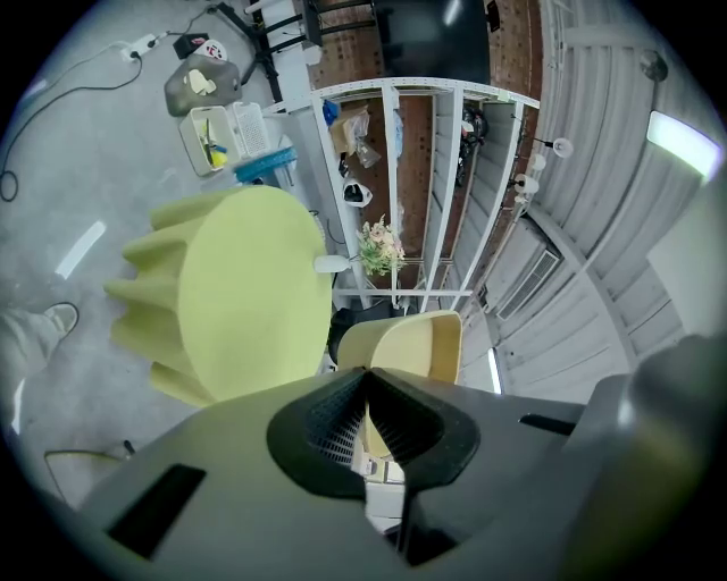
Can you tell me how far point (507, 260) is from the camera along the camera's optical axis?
6.891 ft

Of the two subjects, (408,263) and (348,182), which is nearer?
(348,182)

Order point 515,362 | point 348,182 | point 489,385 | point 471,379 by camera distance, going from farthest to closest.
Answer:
point 471,379
point 489,385
point 515,362
point 348,182

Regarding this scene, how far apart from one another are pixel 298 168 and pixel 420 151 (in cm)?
128.3

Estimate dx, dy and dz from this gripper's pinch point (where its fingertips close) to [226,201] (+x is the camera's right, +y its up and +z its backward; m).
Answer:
(-0.270, 0.217, -0.145)

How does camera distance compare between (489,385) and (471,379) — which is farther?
(471,379)

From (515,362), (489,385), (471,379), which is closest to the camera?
(515,362)

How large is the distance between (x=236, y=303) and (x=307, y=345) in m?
0.342

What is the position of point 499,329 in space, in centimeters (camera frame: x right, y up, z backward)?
(258.2, -81.4, -276.5)

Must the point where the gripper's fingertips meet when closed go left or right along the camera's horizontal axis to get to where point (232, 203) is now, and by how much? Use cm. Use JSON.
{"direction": "left", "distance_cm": 26.6}

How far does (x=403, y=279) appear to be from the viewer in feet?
10.233

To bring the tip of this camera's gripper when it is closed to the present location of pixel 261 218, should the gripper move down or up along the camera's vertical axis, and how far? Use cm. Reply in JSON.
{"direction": "up", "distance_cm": 21.6}

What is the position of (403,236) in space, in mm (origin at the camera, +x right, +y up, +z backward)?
(569, 740, -2410)

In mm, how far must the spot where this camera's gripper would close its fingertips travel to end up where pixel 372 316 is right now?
1998

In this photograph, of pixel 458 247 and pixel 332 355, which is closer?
pixel 332 355

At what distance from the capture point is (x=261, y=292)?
1.211 ft

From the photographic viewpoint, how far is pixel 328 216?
220.6 centimetres

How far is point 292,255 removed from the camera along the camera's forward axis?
1.625 ft

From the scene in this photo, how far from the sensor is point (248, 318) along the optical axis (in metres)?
0.325

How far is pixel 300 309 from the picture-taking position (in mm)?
543

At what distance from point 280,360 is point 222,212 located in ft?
1.263

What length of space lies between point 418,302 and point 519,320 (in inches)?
69.65

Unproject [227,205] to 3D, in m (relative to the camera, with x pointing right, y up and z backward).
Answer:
(-0.260, 0.155, -0.258)

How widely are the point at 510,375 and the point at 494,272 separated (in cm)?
178.3

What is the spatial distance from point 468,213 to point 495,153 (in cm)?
83.8

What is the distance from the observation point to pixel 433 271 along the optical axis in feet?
6.368

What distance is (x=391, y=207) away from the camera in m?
1.401
